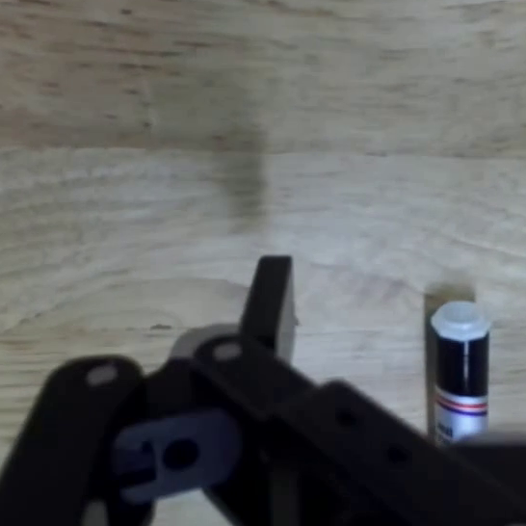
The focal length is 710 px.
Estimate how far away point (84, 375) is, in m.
0.106
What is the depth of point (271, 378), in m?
0.108
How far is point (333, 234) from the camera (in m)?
0.192
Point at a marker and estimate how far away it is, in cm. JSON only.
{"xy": [460, 323], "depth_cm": 19.3}
